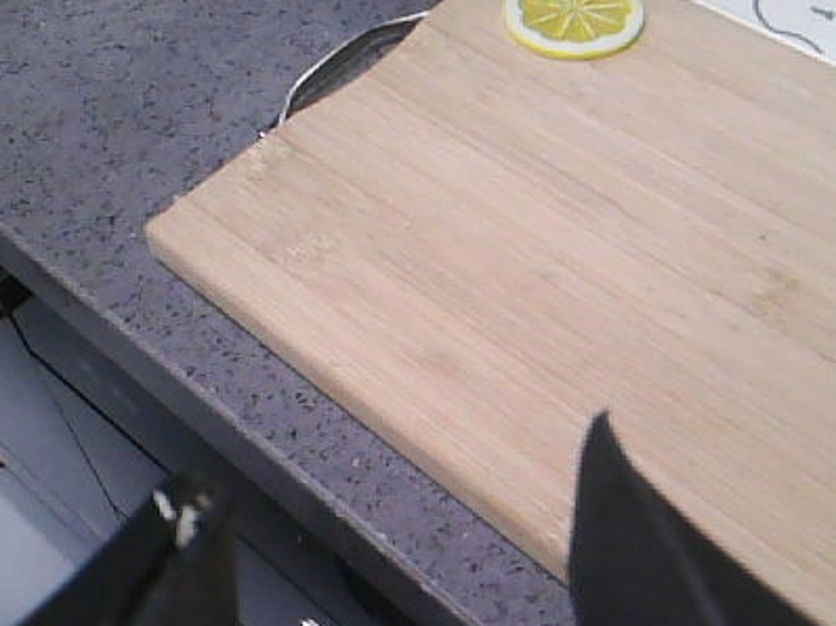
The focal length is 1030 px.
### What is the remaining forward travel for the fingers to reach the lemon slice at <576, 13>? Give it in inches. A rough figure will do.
14 in.

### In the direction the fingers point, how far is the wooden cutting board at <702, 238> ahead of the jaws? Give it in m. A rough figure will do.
0.25 m.

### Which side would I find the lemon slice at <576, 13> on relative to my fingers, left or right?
Right.

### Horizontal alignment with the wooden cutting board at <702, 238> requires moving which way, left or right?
Right.

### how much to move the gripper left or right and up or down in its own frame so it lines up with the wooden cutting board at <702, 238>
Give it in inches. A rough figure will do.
Right by 4 in / down by 2 in.

